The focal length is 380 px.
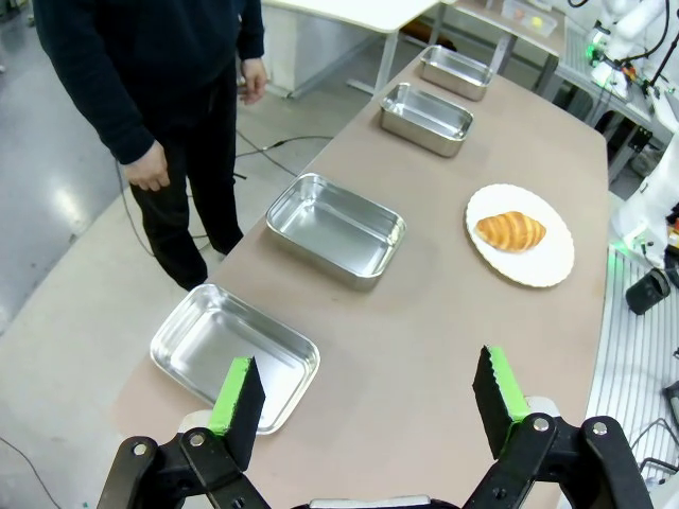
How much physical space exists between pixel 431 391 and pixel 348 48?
2.48m

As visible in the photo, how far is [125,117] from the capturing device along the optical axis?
0.59 m

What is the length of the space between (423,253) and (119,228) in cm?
152.4

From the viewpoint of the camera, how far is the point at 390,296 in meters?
0.55

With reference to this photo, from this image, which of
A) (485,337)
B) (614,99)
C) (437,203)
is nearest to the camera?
(485,337)

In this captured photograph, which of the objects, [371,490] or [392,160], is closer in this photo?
[371,490]

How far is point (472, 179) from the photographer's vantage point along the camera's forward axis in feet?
2.32

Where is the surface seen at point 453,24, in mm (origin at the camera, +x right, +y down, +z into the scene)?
(1029, -2126, 2924)

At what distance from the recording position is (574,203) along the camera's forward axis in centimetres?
72.2

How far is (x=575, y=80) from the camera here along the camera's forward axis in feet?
4.45

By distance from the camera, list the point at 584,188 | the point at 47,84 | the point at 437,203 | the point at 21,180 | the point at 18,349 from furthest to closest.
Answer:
the point at 47,84 > the point at 21,180 > the point at 18,349 > the point at 584,188 > the point at 437,203

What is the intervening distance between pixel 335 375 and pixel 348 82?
2.13 m

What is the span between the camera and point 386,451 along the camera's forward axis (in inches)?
17.10

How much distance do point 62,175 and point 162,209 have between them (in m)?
1.32

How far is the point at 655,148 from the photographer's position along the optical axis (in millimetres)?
2132

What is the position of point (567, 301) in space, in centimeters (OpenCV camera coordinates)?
(39.3, 7.2, 58.4)

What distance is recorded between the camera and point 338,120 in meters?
2.08

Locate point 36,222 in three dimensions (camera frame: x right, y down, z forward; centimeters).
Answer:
(-153.9, -19.4, 152.2)

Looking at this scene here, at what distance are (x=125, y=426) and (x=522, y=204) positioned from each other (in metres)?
0.75

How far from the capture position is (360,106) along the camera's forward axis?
2.17 meters

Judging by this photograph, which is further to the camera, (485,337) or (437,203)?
(437,203)

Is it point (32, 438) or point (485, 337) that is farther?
point (32, 438)

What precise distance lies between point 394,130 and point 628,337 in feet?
2.42
